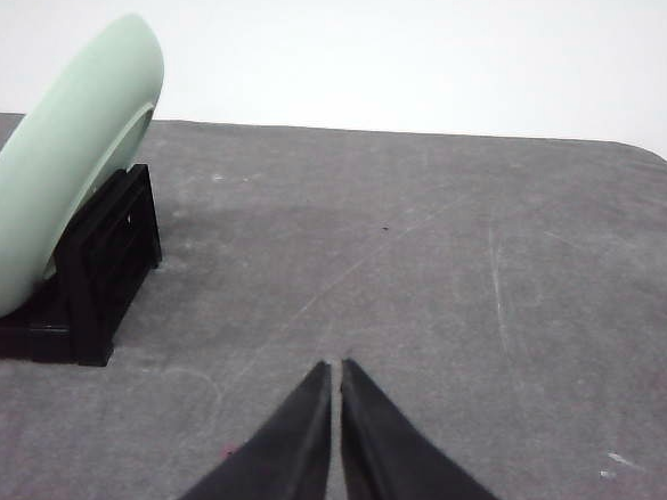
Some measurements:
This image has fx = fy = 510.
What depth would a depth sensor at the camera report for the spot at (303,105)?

27 inches

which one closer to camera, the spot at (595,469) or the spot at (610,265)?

the spot at (595,469)

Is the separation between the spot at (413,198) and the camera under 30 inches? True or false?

true

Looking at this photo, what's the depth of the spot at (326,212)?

19 inches

